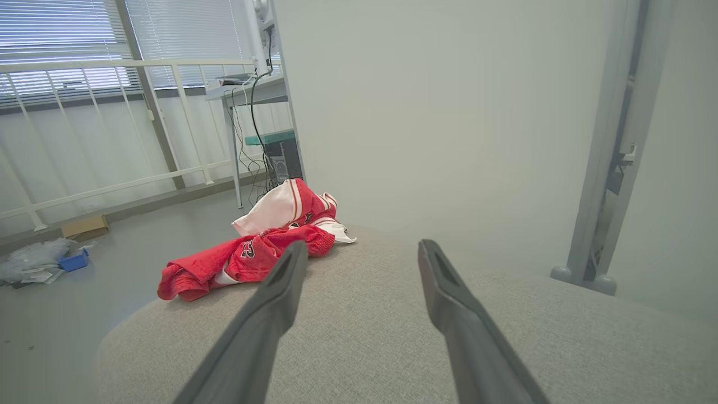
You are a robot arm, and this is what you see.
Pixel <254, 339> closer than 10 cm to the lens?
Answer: Yes
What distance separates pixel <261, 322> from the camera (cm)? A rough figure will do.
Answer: 7
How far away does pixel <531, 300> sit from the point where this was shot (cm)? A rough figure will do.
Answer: 32
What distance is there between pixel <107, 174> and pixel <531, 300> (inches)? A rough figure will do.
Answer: 82
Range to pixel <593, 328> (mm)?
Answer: 270
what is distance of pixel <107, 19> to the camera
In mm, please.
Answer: 1362
